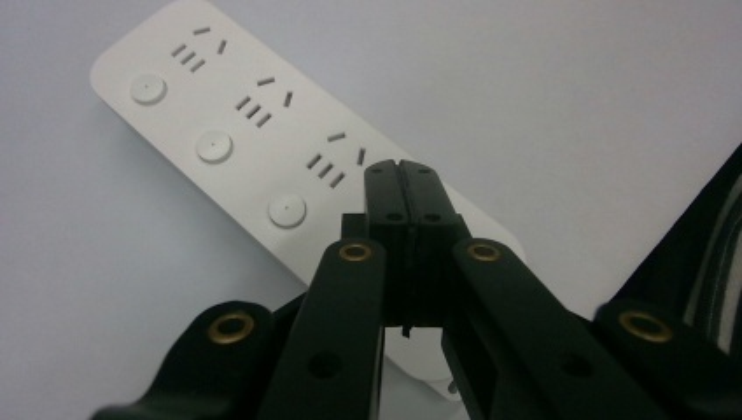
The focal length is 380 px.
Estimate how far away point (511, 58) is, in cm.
21.3
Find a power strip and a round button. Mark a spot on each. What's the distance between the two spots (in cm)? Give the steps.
Power strip: at (272, 146), depth ≈ 16.0 cm
Round button: at (287, 207), depth ≈ 15.2 cm
Gap across the image ≈ 2.7 cm
Depth gap = 16.0 − 15.2 = 0.8 cm
Straight-line distance = √(gap across the image² + depth gap²) = √(2.7² + 0.8²) = 2.8 cm
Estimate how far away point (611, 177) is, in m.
0.191
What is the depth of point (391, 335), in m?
0.137
